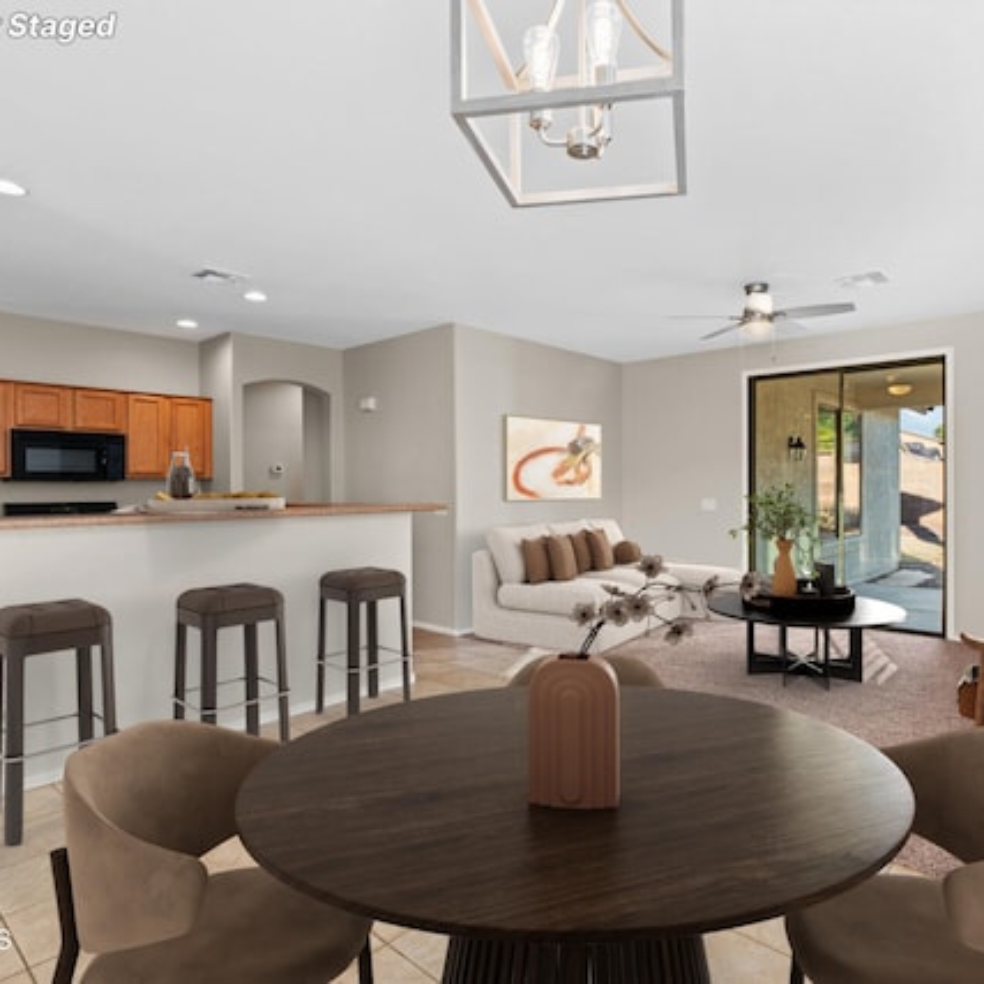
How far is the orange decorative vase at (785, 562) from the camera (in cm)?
443.8
